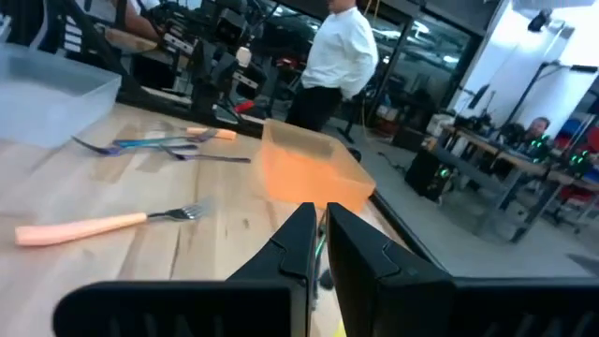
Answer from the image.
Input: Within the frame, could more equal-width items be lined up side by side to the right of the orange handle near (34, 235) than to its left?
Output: Yes.
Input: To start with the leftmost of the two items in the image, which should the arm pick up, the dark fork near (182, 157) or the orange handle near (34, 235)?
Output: The orange handle.
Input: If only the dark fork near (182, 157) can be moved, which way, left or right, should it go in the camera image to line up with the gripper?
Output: Right.
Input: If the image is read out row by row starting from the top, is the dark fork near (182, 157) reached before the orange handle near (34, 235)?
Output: Yes.
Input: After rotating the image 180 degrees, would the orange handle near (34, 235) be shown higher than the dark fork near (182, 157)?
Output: Yes.
